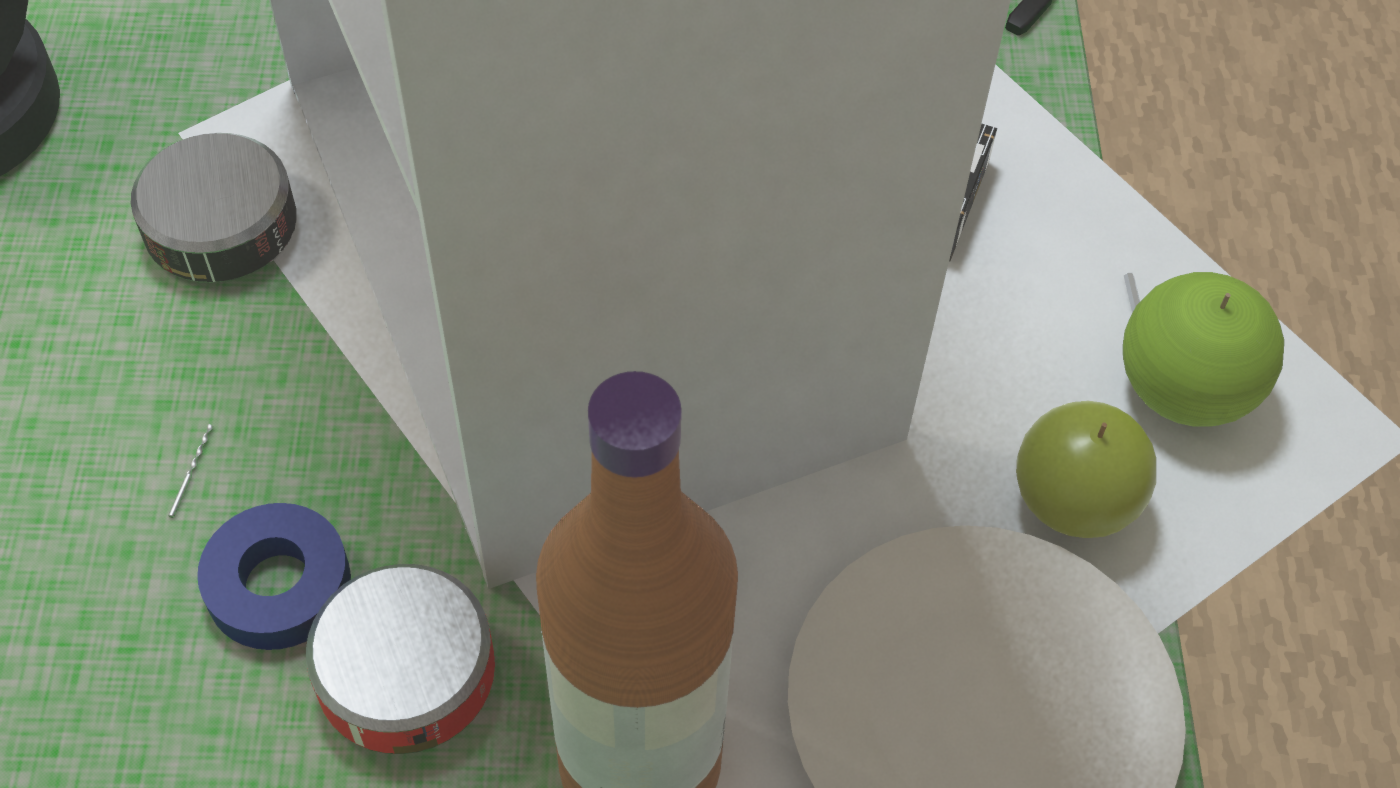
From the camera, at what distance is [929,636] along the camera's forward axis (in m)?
0.836

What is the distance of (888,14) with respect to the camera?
0.619m

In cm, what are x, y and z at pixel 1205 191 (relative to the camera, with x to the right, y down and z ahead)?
(63.8, -25.6, 217.3)

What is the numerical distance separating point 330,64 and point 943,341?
0.396 m

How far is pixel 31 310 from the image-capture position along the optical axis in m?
0.934

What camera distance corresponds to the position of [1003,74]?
1047 millimetres

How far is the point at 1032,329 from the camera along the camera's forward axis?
3.093ft

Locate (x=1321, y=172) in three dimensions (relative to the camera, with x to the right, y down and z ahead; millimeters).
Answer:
(793, -282, 2195)

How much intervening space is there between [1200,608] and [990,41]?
1322 millimetres

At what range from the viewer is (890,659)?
0.829 m

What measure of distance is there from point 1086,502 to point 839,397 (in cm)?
12.9

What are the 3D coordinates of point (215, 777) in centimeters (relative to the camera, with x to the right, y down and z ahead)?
(-22.3, 17.7, 79.3)

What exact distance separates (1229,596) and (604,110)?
1435 millimetres

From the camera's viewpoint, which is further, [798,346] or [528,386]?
[798,346]

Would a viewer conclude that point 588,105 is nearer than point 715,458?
Yes

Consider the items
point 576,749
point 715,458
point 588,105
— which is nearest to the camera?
point 588,105

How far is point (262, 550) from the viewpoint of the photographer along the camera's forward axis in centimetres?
84.8

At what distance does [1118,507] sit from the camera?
2.722 ft

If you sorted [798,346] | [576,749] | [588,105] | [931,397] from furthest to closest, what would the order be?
[931,397]
[798,346]
[576,749]
[588,105]

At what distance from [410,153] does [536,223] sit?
0.067 meters

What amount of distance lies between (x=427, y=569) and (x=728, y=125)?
29.3cm

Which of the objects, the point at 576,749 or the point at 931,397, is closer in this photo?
the point at 576,749

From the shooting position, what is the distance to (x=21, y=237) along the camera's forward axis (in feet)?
3.155
